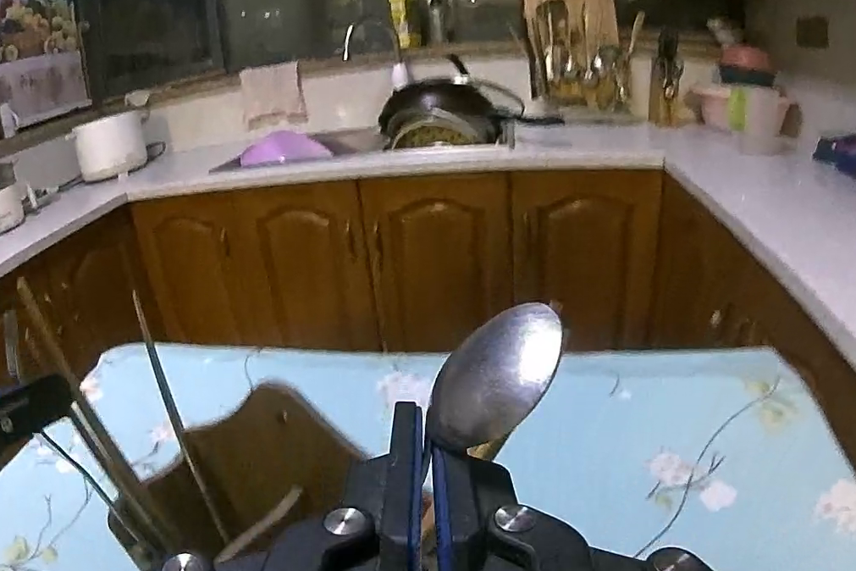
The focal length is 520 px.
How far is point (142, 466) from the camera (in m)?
0.398
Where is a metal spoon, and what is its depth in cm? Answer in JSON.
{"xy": [494, 379], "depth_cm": 10.5}
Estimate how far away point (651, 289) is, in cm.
119.0
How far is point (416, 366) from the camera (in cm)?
50.9
